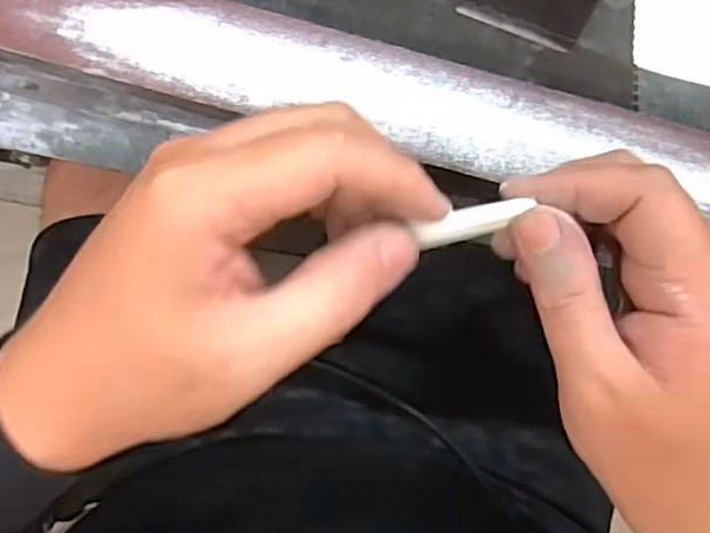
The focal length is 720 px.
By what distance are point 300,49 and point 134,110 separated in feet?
0.293

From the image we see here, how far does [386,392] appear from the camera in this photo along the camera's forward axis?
50.7 centimetres

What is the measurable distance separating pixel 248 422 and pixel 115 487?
85 millimetres

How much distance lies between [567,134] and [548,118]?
0.037ft

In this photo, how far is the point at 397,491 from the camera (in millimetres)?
402

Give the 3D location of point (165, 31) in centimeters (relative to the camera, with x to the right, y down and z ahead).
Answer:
(-8.7, -10.9, 32.6)

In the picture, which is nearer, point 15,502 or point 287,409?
point 15,502

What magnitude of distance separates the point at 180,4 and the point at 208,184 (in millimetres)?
159

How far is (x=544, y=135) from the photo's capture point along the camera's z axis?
326mm

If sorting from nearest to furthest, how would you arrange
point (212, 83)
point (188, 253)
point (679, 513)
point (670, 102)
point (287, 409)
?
point (188, 253) < point (679, 513) < point (212, 83) < point (670, 102) < point (287, 409)

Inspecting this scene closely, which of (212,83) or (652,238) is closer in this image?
(652,238)

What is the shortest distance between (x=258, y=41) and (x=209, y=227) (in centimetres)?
14.6

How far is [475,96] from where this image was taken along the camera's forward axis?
32.8cm

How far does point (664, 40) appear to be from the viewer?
1.181 feet

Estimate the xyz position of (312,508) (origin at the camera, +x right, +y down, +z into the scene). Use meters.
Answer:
(-0.020, 0.117, 0.369)

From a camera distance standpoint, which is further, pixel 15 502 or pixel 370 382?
pixel 370 382

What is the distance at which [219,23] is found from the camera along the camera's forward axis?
32.6 cm

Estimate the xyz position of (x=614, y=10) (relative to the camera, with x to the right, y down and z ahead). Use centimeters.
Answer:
(13.8, -13.6, 36.2)

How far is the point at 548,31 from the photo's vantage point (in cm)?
34.1

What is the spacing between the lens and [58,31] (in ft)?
1.059

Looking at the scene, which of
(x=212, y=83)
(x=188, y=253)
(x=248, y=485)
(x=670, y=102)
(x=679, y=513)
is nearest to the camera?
(x=188, y=253)

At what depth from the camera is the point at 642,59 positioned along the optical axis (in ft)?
1.180
